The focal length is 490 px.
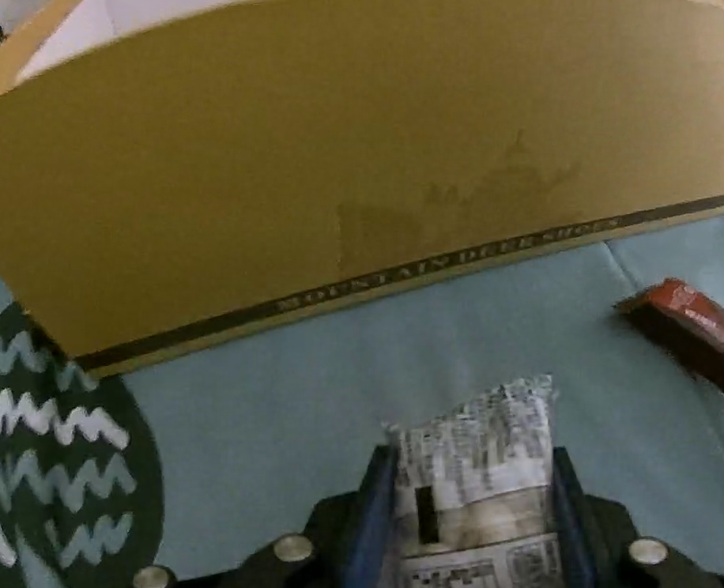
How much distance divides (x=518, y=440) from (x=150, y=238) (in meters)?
0.12

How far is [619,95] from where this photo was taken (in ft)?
0.43

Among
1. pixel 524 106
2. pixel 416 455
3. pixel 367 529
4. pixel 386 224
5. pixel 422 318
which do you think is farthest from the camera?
pixel 422 318

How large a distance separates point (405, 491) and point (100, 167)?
0.11 m

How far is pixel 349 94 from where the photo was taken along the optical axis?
0.12 metres

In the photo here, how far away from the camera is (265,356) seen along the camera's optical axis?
0.18 metres

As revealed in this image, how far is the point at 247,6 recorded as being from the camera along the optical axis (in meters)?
0.09

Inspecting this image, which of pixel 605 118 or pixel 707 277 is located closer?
pixel 605 118

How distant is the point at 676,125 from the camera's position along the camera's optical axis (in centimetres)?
14.7

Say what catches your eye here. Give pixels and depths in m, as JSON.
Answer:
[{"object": "cardboard box", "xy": [389, 149], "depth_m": 0.134}, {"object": "white snack packet", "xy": [469, 512], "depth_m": 0.098}]

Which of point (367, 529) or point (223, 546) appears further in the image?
point (223, 546)

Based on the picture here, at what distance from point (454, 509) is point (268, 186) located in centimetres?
9.7

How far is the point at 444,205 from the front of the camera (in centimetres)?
15.7

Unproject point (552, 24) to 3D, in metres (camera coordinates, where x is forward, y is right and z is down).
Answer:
(0.110, 0.047, -0.074)

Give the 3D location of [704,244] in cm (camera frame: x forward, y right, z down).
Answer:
(19.6, 16.6, -2.8)

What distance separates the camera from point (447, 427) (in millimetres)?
112

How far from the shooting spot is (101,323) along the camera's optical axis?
15.6 centimetres

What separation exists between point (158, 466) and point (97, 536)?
3.7cm
